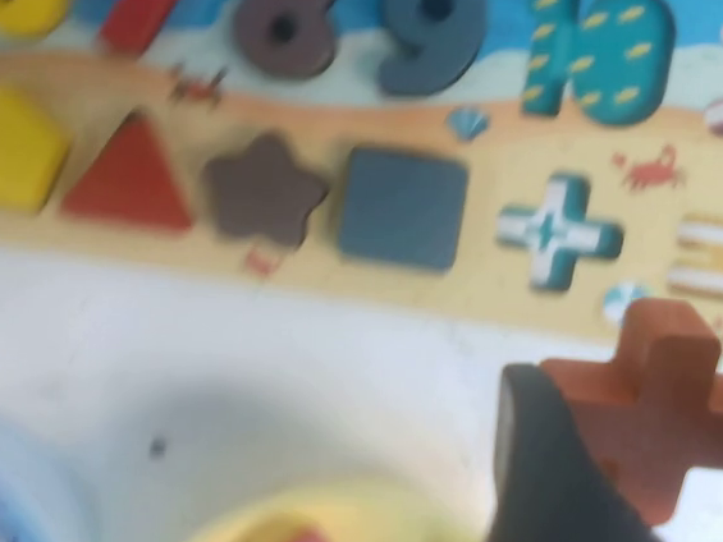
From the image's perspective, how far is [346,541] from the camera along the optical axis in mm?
235

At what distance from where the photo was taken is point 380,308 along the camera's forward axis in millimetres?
230

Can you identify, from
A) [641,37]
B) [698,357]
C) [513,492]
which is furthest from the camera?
[641,37]

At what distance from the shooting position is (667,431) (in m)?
0.118

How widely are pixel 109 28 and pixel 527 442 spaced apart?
7.16 inches

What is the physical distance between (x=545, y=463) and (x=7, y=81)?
202mm

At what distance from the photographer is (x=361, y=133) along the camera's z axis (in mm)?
222

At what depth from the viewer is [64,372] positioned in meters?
0.237

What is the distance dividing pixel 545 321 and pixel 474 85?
7.2 centimetres

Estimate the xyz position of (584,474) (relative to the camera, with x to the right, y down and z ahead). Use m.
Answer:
(0.023, 0.021, 0.082)

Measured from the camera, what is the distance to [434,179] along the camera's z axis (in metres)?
0.217

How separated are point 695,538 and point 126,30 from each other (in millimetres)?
224

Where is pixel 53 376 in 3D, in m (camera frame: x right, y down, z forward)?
(-0.094, 0.032, 0.238)

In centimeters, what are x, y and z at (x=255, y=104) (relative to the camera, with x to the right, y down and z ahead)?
(-3.0, -4.8, 22.3)

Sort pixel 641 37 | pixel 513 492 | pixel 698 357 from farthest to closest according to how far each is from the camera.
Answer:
1. pixel 641 37
2. pixel 698 357
3. pixel 513 492

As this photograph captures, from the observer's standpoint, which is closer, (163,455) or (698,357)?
(698,357)

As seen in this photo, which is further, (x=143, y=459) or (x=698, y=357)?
(x=143, y=459)

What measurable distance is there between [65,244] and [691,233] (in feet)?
0.597

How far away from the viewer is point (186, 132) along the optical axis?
0.225 meters

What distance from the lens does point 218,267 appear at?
230 millimetres

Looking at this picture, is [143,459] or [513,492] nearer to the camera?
[513,492]

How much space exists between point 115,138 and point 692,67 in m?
0.164

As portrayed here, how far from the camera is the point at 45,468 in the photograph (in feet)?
0.784
